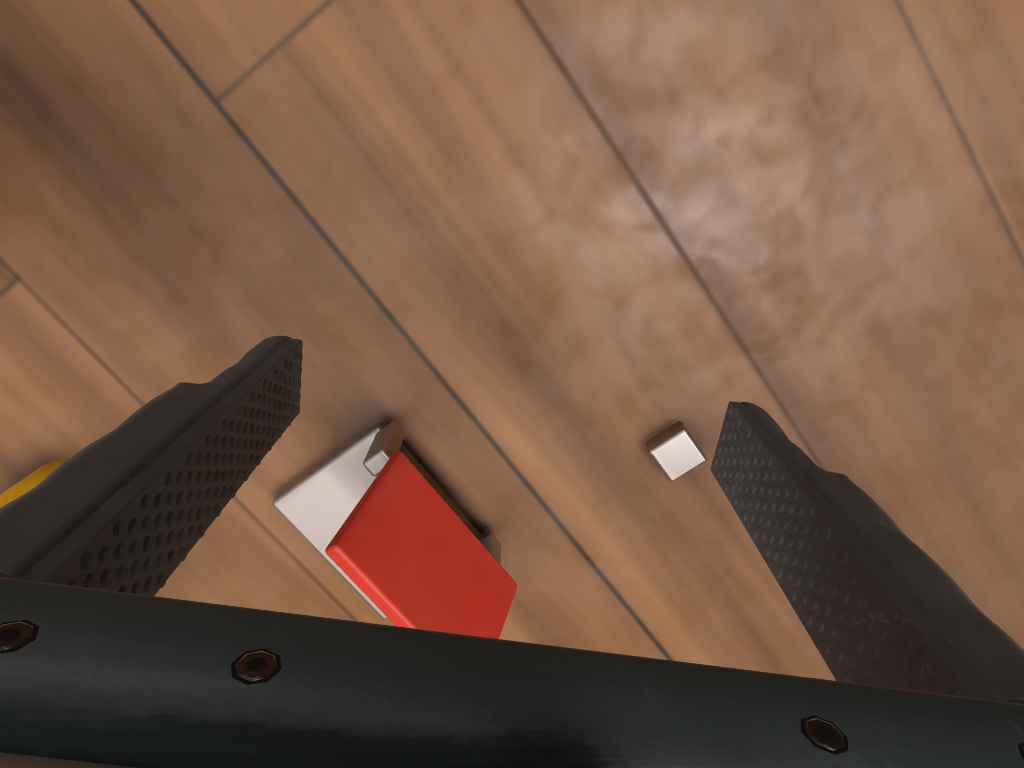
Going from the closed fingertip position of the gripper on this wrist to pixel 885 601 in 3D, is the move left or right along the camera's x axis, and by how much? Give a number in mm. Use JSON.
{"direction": "right", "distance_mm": 65}

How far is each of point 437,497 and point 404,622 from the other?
62 millimetres

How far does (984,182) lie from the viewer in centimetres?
33.5

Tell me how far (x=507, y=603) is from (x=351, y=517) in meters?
0.09

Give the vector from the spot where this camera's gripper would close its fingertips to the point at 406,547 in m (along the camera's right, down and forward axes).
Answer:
(-0.045, 0.063, 0.080)

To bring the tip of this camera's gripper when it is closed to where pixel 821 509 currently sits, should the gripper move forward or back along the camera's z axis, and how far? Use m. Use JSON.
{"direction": "back", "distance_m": 0.062}

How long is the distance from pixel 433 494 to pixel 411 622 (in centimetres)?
6.2

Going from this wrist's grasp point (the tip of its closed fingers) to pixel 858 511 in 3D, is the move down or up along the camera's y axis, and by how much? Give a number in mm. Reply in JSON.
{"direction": "down", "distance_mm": 20}

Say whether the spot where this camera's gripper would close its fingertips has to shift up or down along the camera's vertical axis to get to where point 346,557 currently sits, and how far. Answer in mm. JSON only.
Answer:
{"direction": "down", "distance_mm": 60}

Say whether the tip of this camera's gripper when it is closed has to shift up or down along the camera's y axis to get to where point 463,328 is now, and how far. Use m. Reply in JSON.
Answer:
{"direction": "up", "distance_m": 0.036}

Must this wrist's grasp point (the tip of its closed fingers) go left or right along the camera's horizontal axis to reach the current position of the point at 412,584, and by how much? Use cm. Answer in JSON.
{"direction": "left", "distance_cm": 4.2}

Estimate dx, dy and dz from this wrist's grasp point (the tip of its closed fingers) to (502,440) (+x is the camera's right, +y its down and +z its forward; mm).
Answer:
(-6, 25, 172)

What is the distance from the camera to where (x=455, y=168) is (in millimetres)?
332

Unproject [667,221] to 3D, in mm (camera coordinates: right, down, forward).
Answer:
(78, -81, 340)

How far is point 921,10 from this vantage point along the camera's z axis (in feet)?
1.01

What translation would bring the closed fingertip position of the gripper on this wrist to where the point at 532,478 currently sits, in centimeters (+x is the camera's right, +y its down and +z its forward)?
(1.1, 4.7, 18.0)

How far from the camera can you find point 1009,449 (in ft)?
1.25

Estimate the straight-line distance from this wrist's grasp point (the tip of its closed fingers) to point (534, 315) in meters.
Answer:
0.15

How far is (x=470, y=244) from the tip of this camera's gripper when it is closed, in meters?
0.16

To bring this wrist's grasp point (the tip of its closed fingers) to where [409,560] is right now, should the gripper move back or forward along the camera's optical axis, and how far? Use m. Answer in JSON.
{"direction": "forward", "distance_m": 0.079}
